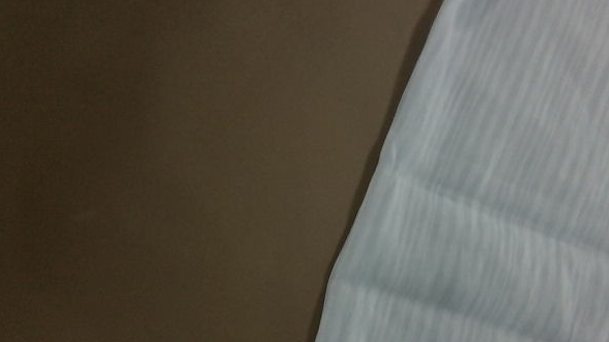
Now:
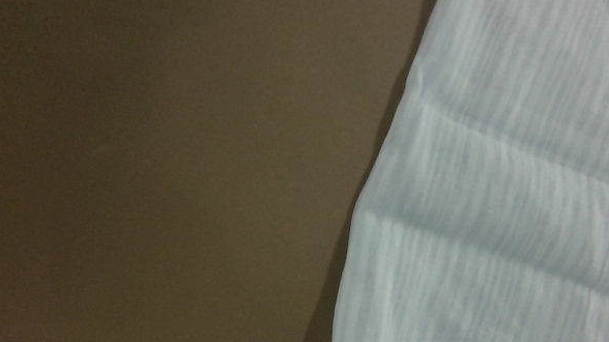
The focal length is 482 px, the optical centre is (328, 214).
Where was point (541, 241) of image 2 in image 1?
[511, 305]
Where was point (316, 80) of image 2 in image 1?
[295, 156]
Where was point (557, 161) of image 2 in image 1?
[526, 226]
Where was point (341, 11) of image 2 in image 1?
[318, 91]
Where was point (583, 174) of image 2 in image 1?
[552, 238]
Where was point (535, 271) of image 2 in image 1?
[507, 333]
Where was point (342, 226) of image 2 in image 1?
[320, 294]
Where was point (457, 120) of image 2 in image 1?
[429, 191]
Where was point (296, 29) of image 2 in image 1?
[276, 109]
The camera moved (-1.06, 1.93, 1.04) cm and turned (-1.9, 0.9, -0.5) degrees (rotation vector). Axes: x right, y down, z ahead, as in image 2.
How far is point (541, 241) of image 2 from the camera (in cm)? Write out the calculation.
In image 1: (511, 305)
Lens distortion: small
Without the rotation = (511, 305) rotated by (1.9, -0.9, 0.5) degrees = (501, 290)
Disparity in y = 290 - 241 = 49 px
Pixels from centre = 290 - 214 = 76 px
Depth = (focal length × move down - pixels from centre × move ahead) / disparity = (482 × 1.93 - 76 × 1.04) / 49 = (930.26 - 79.04) / 49 = 851.22 / 49 = 17.4 cm
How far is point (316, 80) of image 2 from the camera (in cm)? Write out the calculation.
In image 1: (295, 156)
Lens distortion: small
Without the rotation = (295, 156) rotated by (1.9, -0.9, 0.5) degrees = (288, 139)
Disparity in y = 139 - 80 = 59 px
Pixels from centre = 139 - 214 = -75 px
Depth = (focal length × move down - pixels from centre × move ahead) / disparity = (482 × 1.93 - (-75) × 1.04) / 59 = (930.26 - (-78)) / 59 = 1008.26 / 59 = 17.1 cm
